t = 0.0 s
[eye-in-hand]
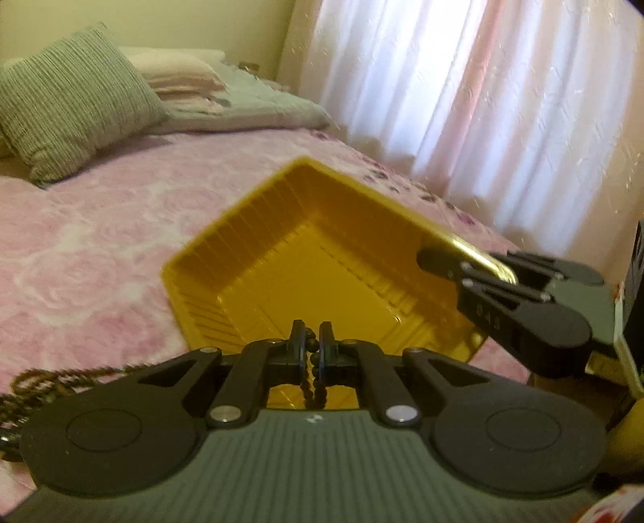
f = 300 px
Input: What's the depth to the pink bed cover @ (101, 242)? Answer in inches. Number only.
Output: 13.6
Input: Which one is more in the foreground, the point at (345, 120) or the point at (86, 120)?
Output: point at (86, 120)
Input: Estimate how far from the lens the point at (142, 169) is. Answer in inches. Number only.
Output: 21.4
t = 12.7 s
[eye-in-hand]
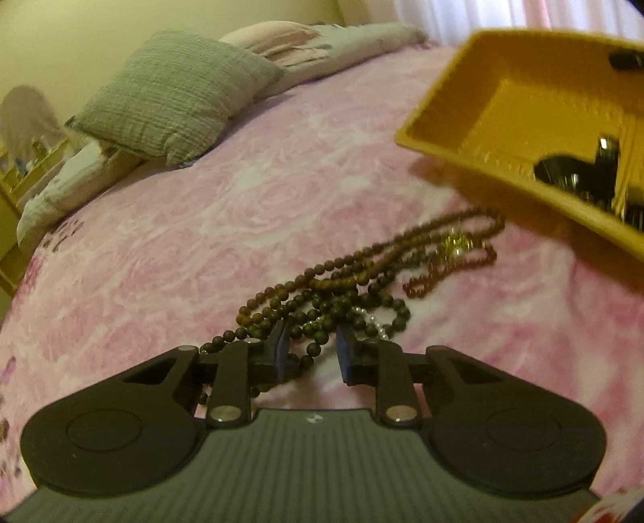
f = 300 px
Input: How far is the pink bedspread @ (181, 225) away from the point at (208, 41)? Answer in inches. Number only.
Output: 21.9
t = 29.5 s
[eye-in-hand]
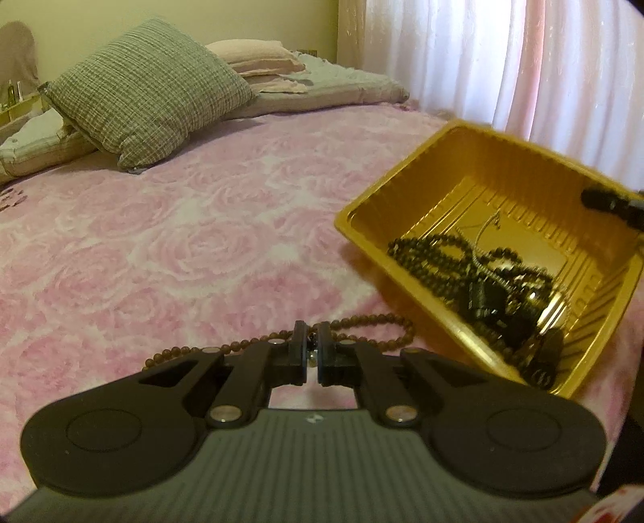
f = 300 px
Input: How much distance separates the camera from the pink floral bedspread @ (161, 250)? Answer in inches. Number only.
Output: 12.1
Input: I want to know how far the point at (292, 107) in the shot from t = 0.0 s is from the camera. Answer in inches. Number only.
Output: 40.0
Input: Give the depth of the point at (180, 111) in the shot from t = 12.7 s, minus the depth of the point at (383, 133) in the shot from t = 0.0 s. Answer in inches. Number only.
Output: -39.4
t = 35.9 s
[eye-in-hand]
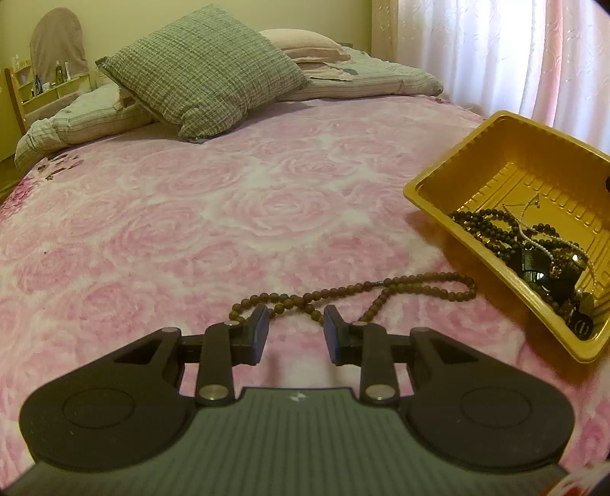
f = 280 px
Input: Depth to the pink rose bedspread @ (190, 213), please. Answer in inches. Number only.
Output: 12.8
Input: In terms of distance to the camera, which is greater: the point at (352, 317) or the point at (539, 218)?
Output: point at (539, 218)
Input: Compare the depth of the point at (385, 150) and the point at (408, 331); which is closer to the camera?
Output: point at (408, 331)
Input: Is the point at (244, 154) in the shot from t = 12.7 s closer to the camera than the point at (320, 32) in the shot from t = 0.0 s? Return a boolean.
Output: true
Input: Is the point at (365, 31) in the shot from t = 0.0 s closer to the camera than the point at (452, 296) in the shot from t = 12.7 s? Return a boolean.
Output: false
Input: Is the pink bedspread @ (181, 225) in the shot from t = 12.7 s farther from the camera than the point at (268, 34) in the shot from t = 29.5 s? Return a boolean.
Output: false
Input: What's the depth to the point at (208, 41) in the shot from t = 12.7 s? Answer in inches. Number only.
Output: 22.8
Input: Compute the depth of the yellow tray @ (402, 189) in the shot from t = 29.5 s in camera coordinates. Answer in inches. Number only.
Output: 12.4
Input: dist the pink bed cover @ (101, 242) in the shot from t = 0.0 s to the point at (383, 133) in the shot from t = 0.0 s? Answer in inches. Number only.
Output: 59.1
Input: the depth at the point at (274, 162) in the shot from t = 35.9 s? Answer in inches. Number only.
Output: 17.2
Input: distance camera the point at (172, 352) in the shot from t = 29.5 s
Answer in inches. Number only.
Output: 7.9
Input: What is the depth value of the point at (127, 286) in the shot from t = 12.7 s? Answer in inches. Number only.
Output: 11.2
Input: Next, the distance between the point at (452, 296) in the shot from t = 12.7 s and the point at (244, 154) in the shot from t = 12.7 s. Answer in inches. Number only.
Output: 16.4
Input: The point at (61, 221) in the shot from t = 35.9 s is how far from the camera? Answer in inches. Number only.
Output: 12.4
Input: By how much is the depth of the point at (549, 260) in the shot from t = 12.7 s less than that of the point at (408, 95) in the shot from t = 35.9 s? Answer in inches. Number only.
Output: 30.8
